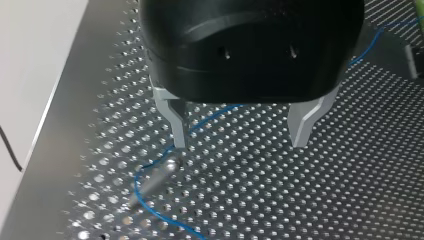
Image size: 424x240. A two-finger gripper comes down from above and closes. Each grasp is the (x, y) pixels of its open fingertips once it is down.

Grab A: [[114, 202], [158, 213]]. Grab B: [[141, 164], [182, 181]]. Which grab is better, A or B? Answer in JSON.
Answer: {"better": "B", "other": "misses"}

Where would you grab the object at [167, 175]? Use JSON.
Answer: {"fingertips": [[139, 177], [180, 188]]}

